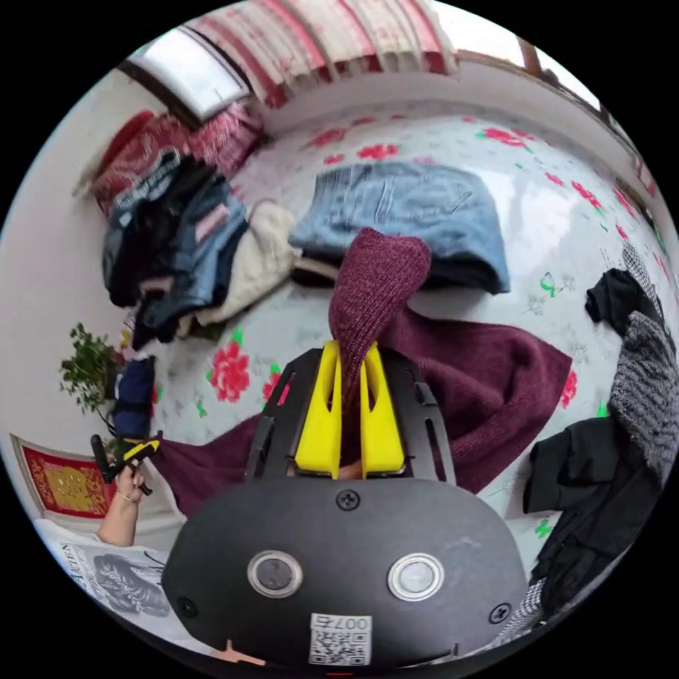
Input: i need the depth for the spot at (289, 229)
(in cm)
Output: Depth: 47.2 centimeters.
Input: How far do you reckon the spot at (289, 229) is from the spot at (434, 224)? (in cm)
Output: Roughly 37.0 centimeters in a straight line.
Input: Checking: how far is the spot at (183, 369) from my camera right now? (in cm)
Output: Maybe 59.2 centimeters.
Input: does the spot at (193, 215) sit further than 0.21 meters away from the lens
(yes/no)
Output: yes
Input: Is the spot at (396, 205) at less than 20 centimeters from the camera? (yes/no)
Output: no
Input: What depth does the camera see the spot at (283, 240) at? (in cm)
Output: Its depth is about 47.5 centimeters.
